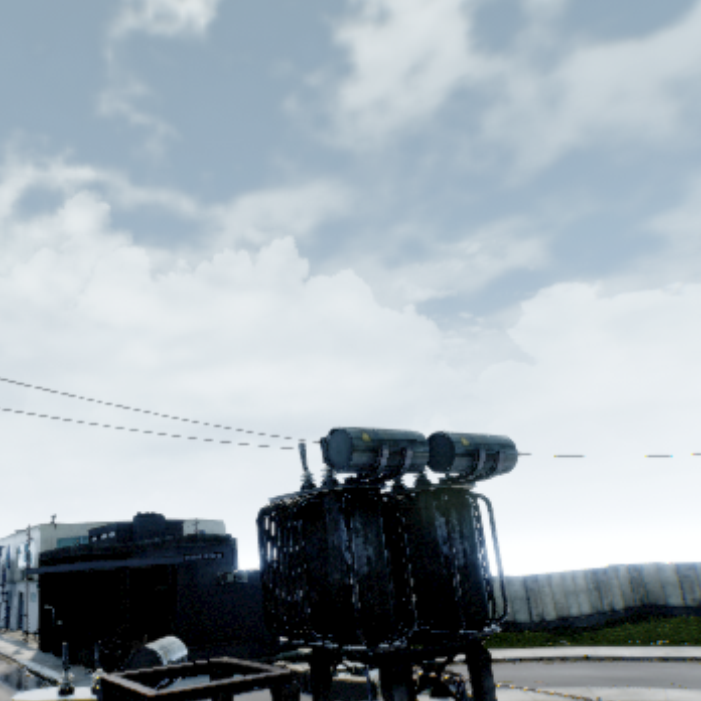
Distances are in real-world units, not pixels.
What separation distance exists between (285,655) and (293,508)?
29101mm

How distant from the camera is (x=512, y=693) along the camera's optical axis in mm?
24873

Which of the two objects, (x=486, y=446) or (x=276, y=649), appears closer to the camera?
(x=486, y=446)

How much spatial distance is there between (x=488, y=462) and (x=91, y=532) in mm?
42079

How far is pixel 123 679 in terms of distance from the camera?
9604 mm

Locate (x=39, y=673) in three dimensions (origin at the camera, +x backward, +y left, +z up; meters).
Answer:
(-33.72, 18.09, -19.10)

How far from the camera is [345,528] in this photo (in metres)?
11.5

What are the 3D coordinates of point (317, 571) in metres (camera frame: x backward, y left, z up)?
(-11.85, 0.70, -4.22)

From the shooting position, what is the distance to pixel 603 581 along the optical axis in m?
47.6

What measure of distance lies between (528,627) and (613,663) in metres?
10.7

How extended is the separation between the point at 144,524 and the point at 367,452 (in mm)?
36440

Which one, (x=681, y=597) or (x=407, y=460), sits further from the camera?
(x=681, y=597)

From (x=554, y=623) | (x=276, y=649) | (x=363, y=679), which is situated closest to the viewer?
(x=363, y=679)

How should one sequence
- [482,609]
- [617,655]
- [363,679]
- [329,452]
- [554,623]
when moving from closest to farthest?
[329,452] → [482,609] → [363,679] → [617,655] → [554,623]

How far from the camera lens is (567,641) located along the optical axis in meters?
38.1

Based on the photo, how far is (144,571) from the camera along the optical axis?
39040 millimetres

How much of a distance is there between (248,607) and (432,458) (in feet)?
95.4

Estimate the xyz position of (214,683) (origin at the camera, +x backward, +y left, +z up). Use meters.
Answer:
(-9.05, 2.04, -5.02)

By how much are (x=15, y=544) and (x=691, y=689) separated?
6240cm

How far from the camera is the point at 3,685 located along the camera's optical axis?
30.7m

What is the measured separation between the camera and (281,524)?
1198cm

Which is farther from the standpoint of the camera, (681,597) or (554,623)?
(681,597)

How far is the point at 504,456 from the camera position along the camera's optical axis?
13.1 meters
